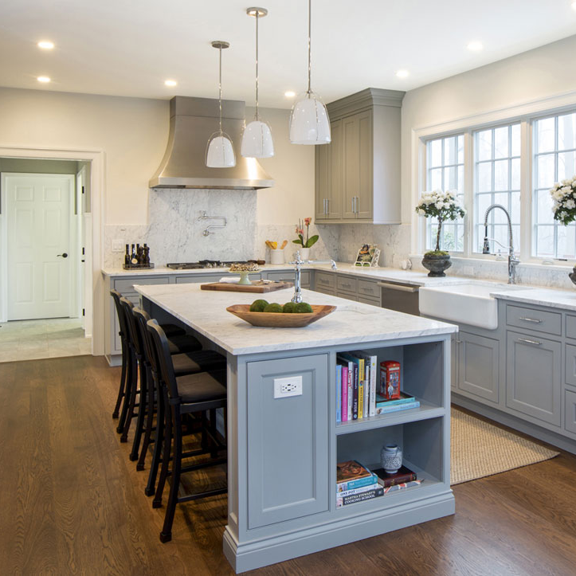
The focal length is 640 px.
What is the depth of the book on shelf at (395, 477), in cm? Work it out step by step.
Opposite edges: (377, 478), (416, 475)
Real span ≈ 17.7 cm
Span in the image = √((416 - 377)² + (478 - 475)²) = 39 px
Distance = focal length · real span / span in the image = 640 · 17.7 / 39 = 290.5 cm
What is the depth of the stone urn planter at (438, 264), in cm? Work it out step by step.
Opposite edges: (421, 263), (451, 263)
Real span ≈ 25.2 cm
Span in the image = 451 - 421 = 30 px
Distance = focal length · real span / span in the image = 640 · 25.2 / 30 = 537.6 cm
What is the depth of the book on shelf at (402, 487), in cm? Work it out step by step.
Opposite edges: (383, 491), (421, 481)
Real span ≈ 17.2 cm
Span in the image = √((421 - 383)² + (491 - 481)²) = 39 px
Distance = focal length · real span / span in the image = 640 · 17.2 / 39 = 282.3 cm
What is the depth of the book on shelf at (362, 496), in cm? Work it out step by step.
Opposite edges: (336, 501), (383, 488)
Real span ≈ 21.1 cm
Span in the image = √((383 - 336)² + (501 - 488)²) = 49 px
Distance = focal length · real span / span in the image = 640 · 21.1 / 49 = 275.6 cm
